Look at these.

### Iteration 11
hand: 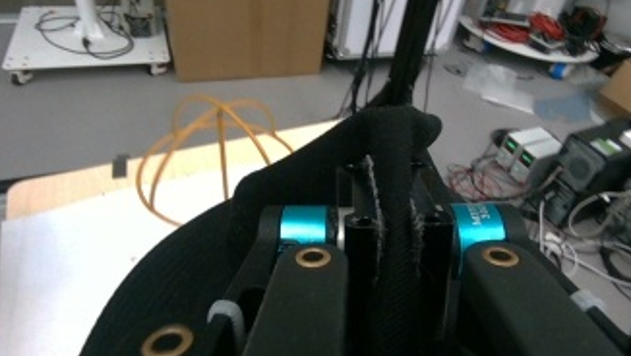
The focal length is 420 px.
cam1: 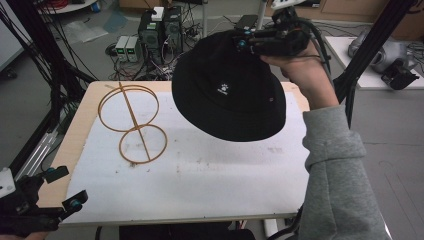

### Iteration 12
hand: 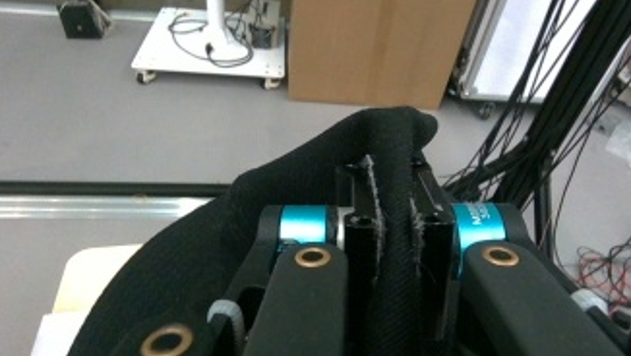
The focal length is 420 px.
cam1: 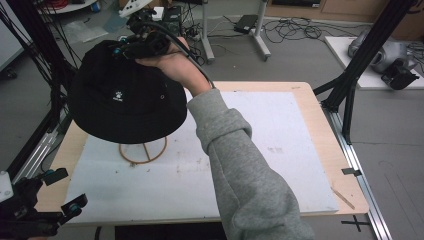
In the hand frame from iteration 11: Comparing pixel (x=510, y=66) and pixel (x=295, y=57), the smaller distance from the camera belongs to pixel (x=295, y=57).
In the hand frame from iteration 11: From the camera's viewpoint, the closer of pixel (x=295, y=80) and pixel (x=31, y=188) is pixel (x=31, y=188).
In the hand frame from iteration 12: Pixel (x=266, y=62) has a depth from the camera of 202 centimetres.
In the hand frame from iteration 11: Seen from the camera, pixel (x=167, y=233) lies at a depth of 59 centimetres.
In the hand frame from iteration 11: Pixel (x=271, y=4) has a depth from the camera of 196 centimetres.
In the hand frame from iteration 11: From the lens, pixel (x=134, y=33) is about 218 centimetres away.
